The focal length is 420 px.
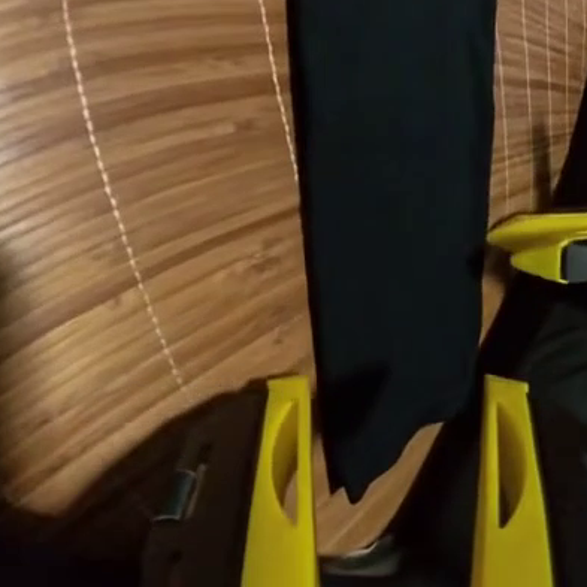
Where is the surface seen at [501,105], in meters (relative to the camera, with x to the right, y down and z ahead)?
(0.147, -0.150, 0.283)

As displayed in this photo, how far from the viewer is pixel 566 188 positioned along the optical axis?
0.381m

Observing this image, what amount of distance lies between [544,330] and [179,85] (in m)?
0.320

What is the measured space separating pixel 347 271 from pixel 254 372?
6.5cm

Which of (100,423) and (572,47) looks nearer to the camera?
(100,423)

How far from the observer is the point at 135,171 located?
0.133 m

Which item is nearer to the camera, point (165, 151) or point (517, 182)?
point (165, 151)

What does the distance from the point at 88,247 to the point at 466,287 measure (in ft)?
0.756

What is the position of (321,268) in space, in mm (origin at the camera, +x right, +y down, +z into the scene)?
(12, -11, 190)

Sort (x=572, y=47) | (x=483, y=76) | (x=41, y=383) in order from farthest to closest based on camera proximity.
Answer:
(x=572, y=47), (x=483, y=76), (x=41, y=383)

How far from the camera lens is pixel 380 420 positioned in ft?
0.789

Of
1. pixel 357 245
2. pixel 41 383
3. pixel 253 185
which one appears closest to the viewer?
pixel 41 383

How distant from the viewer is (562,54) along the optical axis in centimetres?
35.5

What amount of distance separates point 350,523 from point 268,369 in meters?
0.158

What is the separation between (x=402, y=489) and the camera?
0.297 metres

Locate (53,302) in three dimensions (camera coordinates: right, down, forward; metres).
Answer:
(-0.073, 0.000, 0.121)

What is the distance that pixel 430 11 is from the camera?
0.197m

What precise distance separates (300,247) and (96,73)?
104 mm

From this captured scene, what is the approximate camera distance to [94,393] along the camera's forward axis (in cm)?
13.2

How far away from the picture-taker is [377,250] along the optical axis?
0.210 meters

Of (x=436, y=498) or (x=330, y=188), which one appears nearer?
(x=330, y=188)

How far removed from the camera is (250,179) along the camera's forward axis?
16.2 cm

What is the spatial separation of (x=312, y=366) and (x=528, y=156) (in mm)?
280
